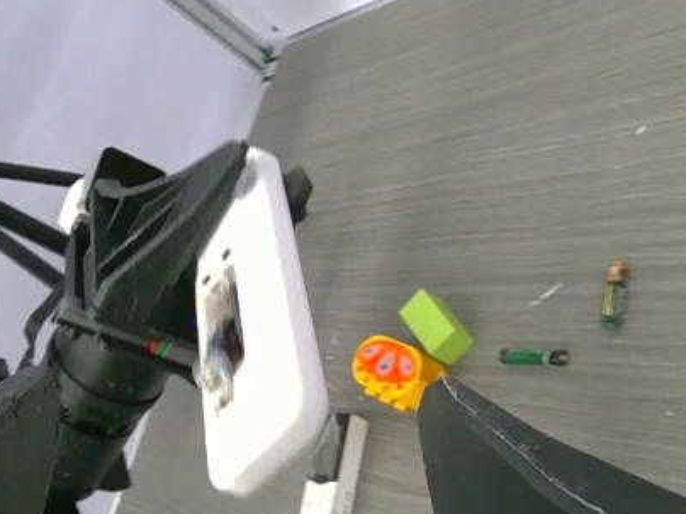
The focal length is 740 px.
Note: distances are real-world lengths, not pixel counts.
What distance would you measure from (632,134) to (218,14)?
57.5cm

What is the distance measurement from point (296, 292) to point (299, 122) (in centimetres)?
60.5

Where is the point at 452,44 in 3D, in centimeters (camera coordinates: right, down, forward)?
(9.5, -18.8, 68.7)

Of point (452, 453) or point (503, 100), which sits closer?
point (452, 453)

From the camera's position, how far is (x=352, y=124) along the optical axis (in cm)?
74.0

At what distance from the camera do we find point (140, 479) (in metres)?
0.724

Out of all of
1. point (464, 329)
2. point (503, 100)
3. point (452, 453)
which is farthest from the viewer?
point (503, 100)

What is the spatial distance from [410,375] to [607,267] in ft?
0.463

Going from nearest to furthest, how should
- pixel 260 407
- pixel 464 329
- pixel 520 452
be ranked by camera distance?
pixel 520 452
pixel 260 407
pixel 464 329

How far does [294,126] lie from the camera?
2.670 ft

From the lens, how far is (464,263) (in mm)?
560

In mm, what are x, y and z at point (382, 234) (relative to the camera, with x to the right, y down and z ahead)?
(32, -18, 635)

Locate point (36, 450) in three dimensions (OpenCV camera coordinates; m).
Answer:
(-0.057, 0.036, 0.128)

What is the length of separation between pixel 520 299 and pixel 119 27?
0.586 m

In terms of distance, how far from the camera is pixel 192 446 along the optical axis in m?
0.684

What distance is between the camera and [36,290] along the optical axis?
2.528ft

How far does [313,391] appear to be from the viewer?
20.1cm

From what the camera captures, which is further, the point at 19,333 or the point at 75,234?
the point at 19,333

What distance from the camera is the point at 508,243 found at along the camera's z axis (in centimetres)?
54.1

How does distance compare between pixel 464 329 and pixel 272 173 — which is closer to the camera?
pixel 272 173

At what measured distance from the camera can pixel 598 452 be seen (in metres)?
0.428

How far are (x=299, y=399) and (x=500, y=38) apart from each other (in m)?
0.521

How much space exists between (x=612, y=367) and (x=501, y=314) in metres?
0.089
